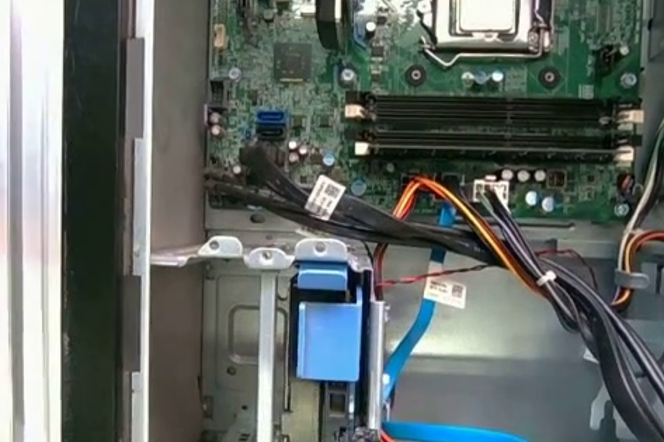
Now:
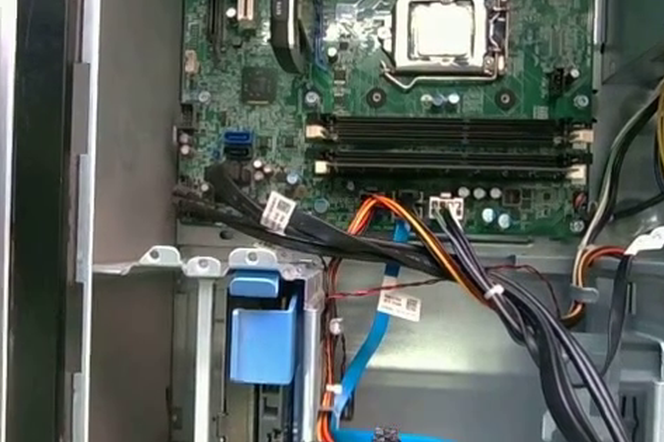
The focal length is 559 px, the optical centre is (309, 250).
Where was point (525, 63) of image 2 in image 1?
[571, 40]
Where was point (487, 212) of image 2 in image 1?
[531, 195]
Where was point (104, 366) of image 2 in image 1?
hidden
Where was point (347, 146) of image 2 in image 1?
[385, 126]
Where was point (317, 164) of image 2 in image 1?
[357, 146]
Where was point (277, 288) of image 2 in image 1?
[346, 280]
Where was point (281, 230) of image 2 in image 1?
[326, 215]
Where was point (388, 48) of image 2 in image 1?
[428, 23]
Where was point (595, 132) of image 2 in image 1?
[645, 112]
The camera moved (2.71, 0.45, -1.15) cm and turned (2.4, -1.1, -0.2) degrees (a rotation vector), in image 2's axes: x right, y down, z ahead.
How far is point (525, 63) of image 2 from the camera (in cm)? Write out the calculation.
Match in image 1: (571, 40)
Lens distortion: small
With the camera's turn undone = (571, 40) rotated by (-2.4, 1.1, 0.2) degrees = (581, 65)
Disparity in x = 581 - 525 = 56 px
Pixels from centre = 581 - 309 = 272 px
Depth = (focal length * move right - pixels from centre * move ahead) / disparity = (559 * 2.71 - 272 * (-1.15)) / 56 = (1514.89 - (-312.8)) / 56 = 1827.69 / 56 = 32.6 cm
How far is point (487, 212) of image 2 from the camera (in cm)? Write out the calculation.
Match in image 1: (531, 195)
Lens distortion: small
With the camera's turn undone = (531, 195) rotated by (-2.4, 1.1, 0.2) degrees = (543, 219)
Disparity in x = 543 - 487 = 56 px
Pixels from centre = 543 - 309 = 234 px
Depth = (focal length * move right - pixels from centre * move ahead) / disparity = (559 * 2.71 - 234 * (-1.15)) / 56 = (1514.89 - (-269.1)) / 56 = 1783.99 / 56 = 31.9 cm
